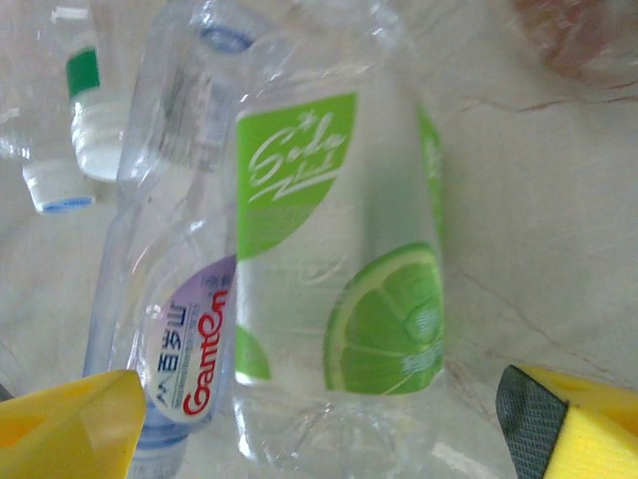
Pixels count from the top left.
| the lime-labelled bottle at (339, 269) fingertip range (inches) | 1 |
